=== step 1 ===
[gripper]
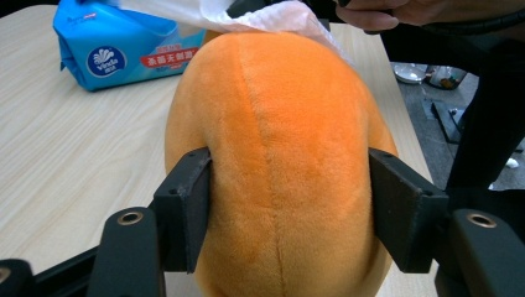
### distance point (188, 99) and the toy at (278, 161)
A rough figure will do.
2 inches.

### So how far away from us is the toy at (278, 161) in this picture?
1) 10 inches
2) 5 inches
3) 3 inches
3

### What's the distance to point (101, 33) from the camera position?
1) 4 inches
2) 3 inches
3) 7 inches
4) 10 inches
4

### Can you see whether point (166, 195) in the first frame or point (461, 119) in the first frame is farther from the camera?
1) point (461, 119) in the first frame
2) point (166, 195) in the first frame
1

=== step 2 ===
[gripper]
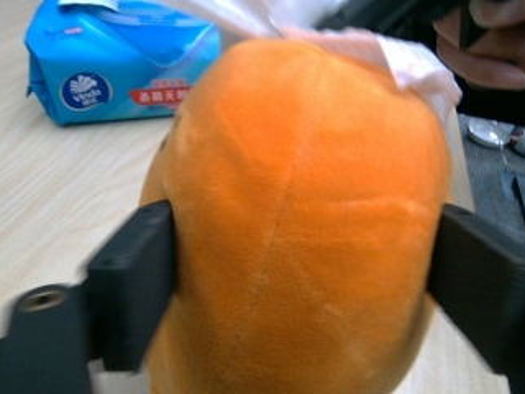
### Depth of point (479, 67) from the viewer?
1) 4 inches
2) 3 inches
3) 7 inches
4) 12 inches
3

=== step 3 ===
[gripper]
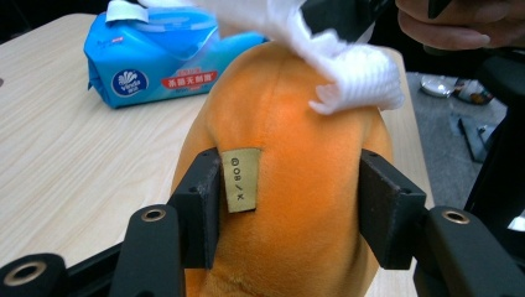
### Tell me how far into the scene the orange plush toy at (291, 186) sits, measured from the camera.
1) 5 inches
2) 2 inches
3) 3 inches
3

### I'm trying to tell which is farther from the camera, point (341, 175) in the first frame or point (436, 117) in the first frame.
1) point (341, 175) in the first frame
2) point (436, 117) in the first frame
2

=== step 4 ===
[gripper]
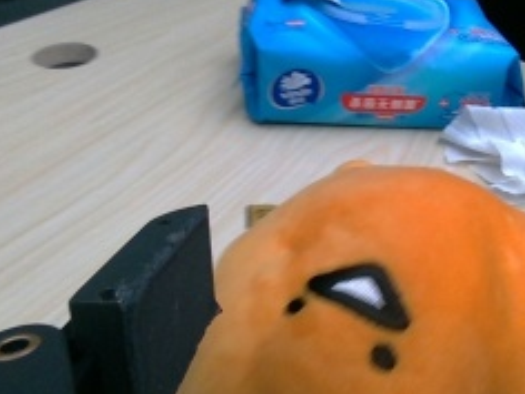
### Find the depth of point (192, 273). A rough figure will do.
4 inches.

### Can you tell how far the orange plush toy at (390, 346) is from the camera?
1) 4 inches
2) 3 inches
1

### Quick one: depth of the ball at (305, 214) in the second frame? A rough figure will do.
3 inches.

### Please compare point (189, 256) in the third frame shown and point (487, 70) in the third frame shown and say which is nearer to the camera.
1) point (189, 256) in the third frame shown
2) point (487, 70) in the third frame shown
1

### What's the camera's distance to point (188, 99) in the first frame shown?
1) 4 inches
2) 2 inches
1

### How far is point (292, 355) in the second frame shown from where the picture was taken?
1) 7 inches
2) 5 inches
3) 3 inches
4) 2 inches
3

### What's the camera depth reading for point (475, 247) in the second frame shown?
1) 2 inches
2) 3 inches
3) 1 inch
2

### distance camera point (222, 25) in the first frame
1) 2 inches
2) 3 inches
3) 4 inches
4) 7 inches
3

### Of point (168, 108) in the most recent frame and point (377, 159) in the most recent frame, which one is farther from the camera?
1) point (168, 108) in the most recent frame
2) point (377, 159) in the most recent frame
1

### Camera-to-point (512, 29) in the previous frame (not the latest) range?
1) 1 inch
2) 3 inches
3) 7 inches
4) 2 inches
3

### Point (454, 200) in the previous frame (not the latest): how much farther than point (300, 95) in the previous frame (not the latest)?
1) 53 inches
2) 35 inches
2

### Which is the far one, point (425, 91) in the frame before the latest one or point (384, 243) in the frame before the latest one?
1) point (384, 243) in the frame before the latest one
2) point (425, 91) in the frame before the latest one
2

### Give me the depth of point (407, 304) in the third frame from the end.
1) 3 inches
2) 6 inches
1

